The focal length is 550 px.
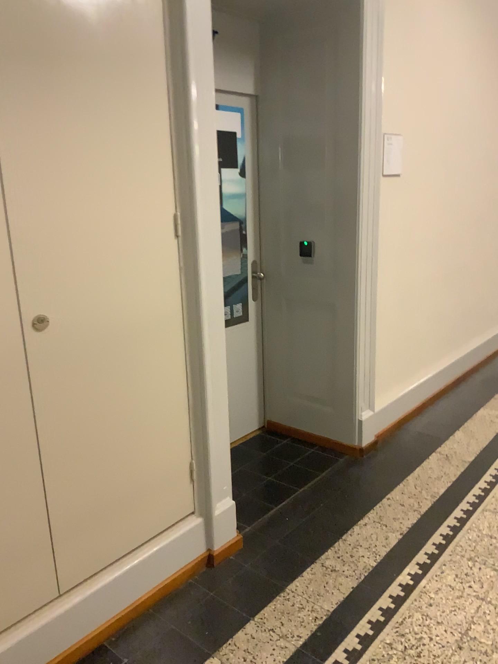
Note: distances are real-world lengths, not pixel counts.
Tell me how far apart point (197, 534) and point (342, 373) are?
1281 mm

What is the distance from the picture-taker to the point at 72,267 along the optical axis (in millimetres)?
1643

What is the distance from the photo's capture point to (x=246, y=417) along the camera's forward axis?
11.2ft

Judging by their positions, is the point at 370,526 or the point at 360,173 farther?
the point at 360,173

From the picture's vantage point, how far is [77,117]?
1.58 metres

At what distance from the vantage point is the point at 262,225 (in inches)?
126

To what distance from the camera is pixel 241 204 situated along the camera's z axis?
3193mm

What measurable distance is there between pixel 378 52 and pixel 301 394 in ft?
6.20

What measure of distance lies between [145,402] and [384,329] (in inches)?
69.7

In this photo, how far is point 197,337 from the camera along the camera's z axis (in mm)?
2062

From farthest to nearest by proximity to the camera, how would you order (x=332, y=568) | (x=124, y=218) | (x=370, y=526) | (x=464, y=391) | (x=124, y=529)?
1. (x=464, y=391)
2. (x=370, y=526)
3. (x=332, y=568)
4. (x=124, y=529)
5. (x=124, y=218)

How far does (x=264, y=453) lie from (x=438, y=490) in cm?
96

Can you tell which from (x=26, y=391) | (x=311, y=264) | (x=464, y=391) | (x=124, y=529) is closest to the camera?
(x=26, y=391)

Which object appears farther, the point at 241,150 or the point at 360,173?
the point at 241,150

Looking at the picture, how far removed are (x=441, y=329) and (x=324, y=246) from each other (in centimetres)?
144

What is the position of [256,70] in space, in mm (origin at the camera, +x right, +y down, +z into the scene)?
(48, -1388, 3006)

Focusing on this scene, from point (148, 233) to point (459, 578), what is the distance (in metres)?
1.75

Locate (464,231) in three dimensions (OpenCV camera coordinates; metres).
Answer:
(1.57, -0.68, 4.01)

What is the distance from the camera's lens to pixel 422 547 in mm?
2316

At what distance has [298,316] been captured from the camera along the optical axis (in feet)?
10.5

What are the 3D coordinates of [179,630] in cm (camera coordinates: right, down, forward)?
(-24, 106, 191)

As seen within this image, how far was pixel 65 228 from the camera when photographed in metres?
1.60

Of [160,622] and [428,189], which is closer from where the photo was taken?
[160,622]
